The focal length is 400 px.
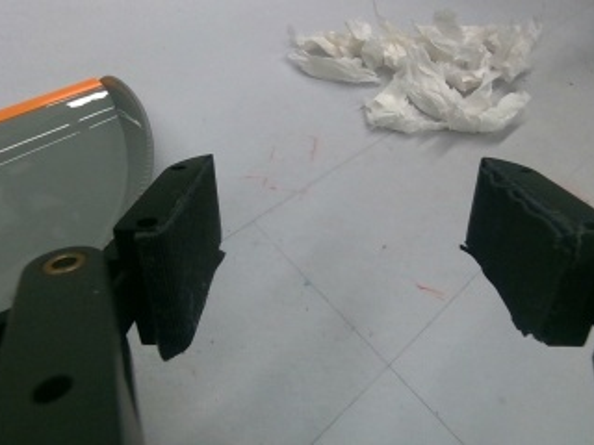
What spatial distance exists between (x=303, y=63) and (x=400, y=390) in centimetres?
21.4

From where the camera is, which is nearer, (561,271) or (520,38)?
(561,271)

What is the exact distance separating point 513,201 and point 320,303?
0.356ft

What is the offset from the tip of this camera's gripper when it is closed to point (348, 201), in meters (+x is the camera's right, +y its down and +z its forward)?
(0.016, -0.007, 0.106)

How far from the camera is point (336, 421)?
0.500 ft

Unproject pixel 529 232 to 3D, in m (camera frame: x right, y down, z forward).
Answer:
(0.049, 0.002, 0.082)

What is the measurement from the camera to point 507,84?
0.905 feet

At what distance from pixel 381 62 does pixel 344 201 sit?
0.409 ft

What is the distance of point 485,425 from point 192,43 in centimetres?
28.3

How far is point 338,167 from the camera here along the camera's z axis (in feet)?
0.74

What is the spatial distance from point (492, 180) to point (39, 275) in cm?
9.8

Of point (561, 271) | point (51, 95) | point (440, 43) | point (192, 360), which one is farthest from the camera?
point (440, 43)

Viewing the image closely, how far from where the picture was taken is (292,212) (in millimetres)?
207

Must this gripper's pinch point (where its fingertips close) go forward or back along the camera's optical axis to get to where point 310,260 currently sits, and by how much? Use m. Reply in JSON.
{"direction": "forward", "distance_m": 0.085}

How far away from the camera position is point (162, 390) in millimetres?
156

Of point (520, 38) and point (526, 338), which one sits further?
point (520, 38)

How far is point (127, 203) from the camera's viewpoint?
201 mm

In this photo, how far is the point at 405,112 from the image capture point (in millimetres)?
248

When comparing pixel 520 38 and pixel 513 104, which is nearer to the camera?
pixel 513 104

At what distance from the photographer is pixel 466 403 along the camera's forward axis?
6.22 inches

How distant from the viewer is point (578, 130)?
0.25m

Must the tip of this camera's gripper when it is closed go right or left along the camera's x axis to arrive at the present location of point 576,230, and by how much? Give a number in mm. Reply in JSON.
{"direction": "right", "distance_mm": 41}

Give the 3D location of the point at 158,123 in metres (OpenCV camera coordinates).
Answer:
(-0.080, -0.058, 0.239)

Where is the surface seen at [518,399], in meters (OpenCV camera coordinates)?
(0.091, 0.073, 0.159)

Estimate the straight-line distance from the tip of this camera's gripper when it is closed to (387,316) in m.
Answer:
0.09

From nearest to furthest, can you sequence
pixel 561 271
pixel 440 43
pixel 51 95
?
pixel 561 271 < pixel 51 95 < pixel 440 43

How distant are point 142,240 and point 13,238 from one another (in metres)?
0.15
